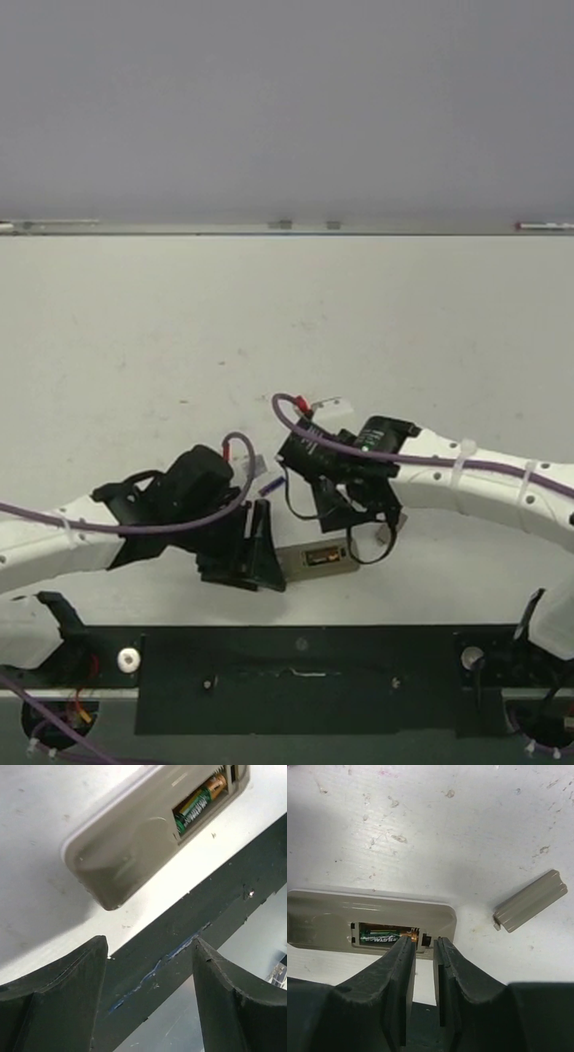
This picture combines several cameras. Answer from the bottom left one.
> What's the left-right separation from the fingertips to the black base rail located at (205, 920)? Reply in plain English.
About 54mm right, I think.
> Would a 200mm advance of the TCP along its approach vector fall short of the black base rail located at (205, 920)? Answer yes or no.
no
